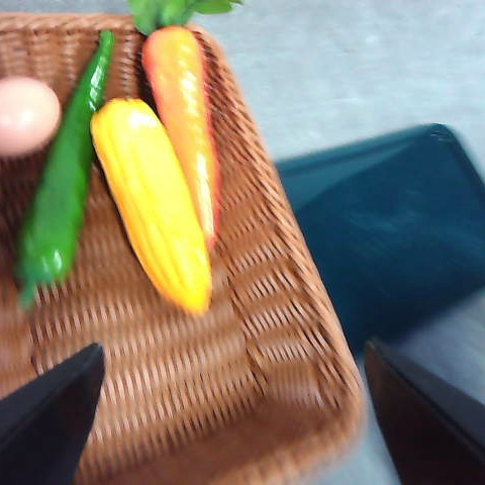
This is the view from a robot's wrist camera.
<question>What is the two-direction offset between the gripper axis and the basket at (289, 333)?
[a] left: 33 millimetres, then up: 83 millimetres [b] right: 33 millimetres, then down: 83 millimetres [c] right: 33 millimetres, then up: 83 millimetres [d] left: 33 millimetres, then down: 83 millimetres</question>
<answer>b</answer>
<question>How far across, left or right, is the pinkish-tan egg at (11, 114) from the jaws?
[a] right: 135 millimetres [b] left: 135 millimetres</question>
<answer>b</answer>
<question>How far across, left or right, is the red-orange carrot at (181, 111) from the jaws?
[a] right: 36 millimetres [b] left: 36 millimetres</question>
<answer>b</answer>
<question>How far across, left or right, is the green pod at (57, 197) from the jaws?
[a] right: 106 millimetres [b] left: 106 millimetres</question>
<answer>b</answer>
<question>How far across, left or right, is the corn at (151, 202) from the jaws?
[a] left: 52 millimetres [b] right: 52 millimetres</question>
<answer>a</answer>
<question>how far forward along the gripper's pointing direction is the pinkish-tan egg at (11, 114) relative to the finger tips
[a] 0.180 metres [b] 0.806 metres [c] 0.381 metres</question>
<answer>a</answer>
